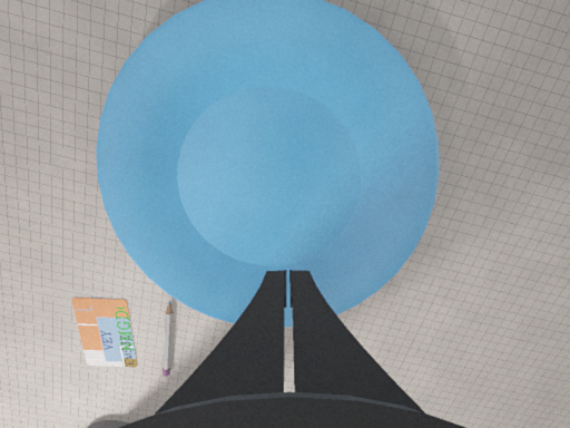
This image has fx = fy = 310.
### Check which of the surface at x=401, y=313 and the plate at x=266, y=154 is farther from the camera.
The surface at x=401, y=313

### Can you tell if the surface at x=36, y=389 is more than 9 inches away from the camera? Write 1 for yes and 0 for no.
1

### Which object lies further away from the lens, the pencil at x=167, y=340 or the surface at x=376, y=85?
The pencil at x=167, y=340

### Camera-wise, the surface at x=334, y=233 or the card at x=105, y=331, which is closer?
The surface at x=334, y=233

### For this image, determine the depth of the surface at x=112, y=33.
~8.7 inches

